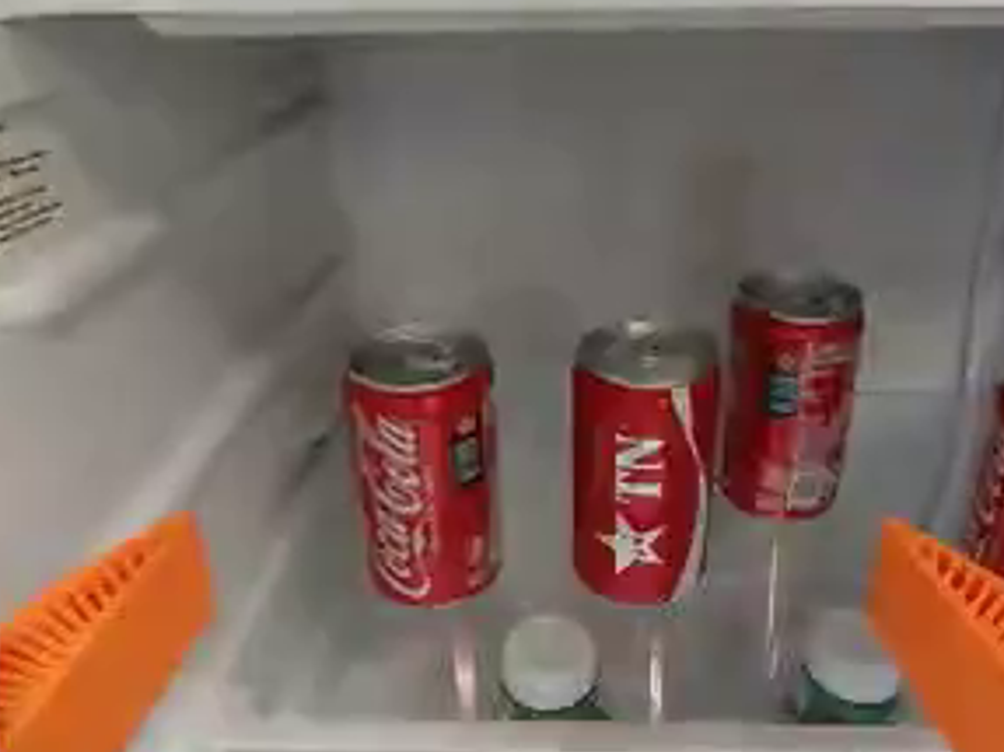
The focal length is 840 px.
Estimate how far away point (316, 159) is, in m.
0.432
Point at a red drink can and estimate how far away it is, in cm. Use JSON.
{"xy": [645, 382], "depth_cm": 29.9}
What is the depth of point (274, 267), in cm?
38.1
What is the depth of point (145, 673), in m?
0.150
